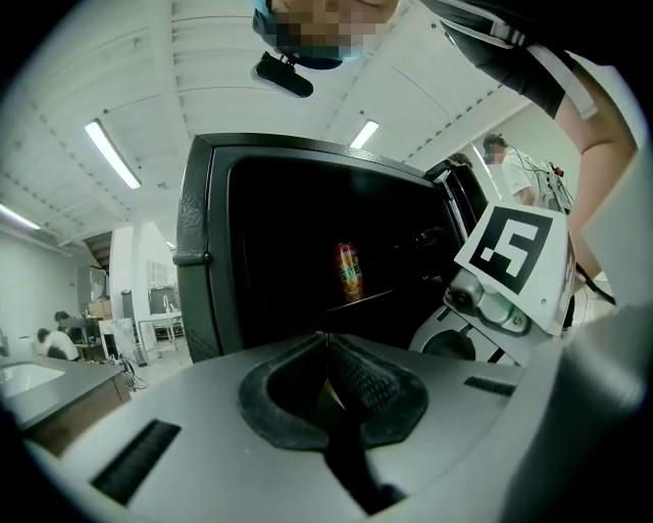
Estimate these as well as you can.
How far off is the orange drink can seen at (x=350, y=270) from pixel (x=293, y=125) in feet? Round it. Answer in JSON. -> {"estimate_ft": 9}
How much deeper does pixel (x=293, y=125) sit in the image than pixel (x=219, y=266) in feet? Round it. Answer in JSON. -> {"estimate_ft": 6}
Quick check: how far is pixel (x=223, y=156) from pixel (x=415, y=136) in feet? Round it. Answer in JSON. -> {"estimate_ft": 12}
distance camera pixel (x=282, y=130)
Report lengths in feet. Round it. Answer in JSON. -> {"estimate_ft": 7}
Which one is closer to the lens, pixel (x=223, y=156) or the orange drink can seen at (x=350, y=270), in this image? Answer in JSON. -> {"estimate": "pixel (x=223, y=156)"}
